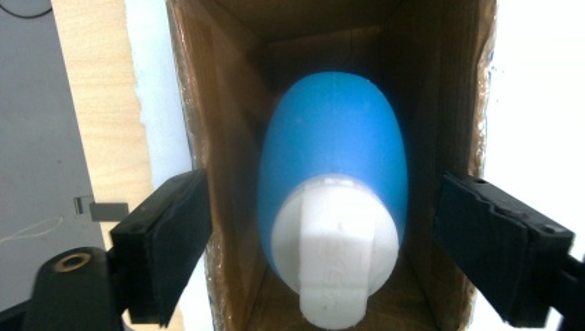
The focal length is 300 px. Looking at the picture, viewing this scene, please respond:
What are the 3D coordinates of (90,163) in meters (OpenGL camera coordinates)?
(-0.215, 0.003, -0.316)

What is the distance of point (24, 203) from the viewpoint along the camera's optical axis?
3.514 feet

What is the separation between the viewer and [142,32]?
0.27 meters

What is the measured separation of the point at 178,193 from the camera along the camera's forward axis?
0.257 ft

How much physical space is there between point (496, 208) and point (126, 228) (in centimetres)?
8.1

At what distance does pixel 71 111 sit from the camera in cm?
98.5

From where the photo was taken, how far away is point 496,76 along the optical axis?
23.8cm

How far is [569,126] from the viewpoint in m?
0.24

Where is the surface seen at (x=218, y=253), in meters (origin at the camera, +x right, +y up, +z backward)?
(-0.029, -0.034, -0.118)

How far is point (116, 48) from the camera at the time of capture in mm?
282

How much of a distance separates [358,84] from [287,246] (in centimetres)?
5.4

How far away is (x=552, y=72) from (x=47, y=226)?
1414 mm

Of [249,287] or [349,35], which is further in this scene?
[349,35]

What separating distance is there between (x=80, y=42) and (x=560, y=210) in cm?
46.2

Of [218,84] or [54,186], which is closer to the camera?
[218,84]

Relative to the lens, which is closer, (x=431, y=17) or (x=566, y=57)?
(x=431, y=17)

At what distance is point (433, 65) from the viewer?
0.12 m
